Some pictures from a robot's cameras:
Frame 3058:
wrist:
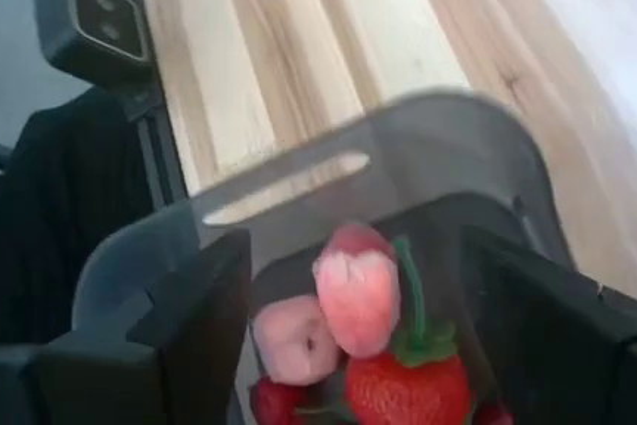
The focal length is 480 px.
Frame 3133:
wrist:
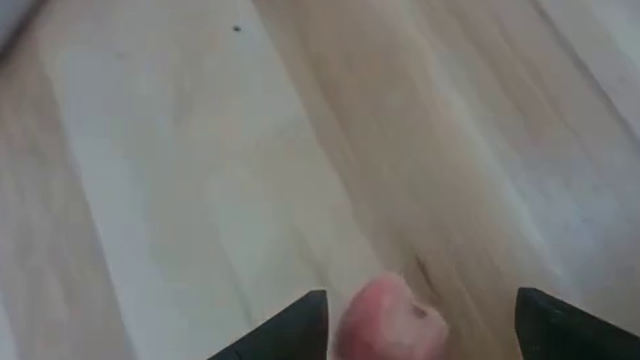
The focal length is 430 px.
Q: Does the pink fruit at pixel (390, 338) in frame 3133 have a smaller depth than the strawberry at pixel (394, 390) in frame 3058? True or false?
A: true
